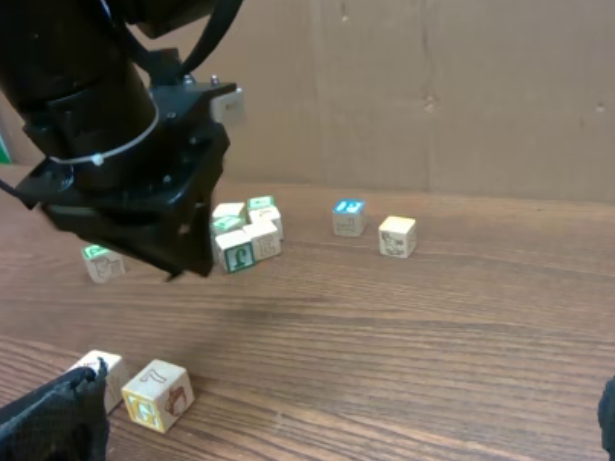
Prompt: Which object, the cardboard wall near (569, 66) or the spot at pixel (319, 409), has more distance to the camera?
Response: the cardboard wall near (569, 66)

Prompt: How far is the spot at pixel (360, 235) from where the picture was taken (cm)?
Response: around 55 cm

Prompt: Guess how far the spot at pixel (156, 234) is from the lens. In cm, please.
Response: around 27 cm

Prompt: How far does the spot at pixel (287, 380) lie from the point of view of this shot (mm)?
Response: around 366 mm

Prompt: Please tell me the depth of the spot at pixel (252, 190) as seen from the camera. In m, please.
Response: around 0.72 m

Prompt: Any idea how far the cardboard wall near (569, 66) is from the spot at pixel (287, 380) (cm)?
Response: around 43 cm

